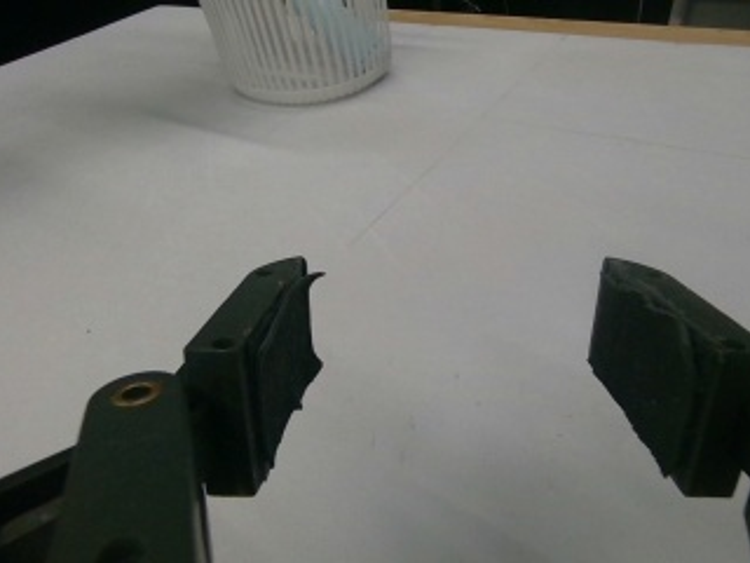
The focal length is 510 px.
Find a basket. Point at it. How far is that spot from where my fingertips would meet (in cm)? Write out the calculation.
Where the fingertips would meet: at (452, 311), depth ~ 11.2 cm
Basket: at (298, 45), depth ~ 31.1 cm
Ahead = object depth - fingertip depth = 31.1 - 11.2 = 19.9 cm
Right of the fingertips ~ -7.8 cm
Down from the fingertips ~ -15.1 cm
Total distance = sqrt(ahead**2 + right**2 + down**2) = sqrt(19.9**2 + (-7.8)**2 + (-15.1)**2) = 26.2 cm
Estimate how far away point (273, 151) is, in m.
0.30
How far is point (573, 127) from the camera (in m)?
0.28
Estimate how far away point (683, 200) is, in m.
0.23
